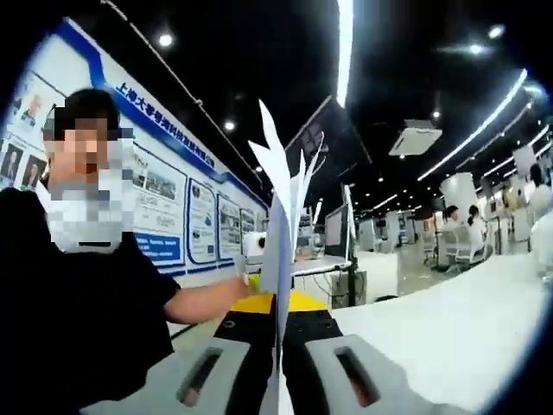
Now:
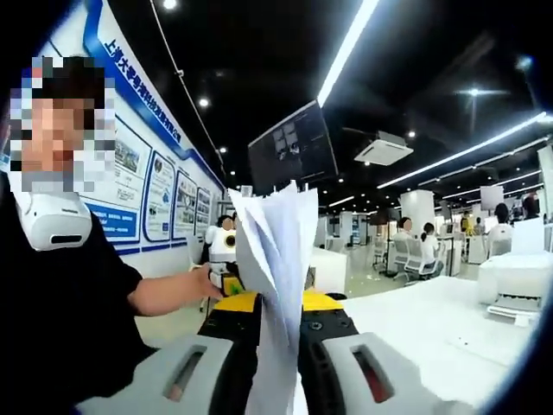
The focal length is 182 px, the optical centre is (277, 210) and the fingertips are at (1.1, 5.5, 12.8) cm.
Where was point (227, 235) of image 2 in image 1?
[259, 237]
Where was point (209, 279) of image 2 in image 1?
[244, 286]
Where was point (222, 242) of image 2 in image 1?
[255, 244]
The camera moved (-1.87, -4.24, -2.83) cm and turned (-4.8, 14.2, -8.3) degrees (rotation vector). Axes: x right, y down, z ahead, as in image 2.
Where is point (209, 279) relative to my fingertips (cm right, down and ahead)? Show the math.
Match in image 1: (244, 286)
Lens distortion: too large to triangulate
Depth ≈ 32.3 cm
Right of the camera ≈ -13.4 cm
Down from the camera ≈ 13.7 cm
Offset = (right, down, depth) - fingertips = (-13.4, 13.7, 32.3) - (1.1, 5.5, 12.8) = (-14.5, 8.2, 19.5) cm
Between the fingers? no
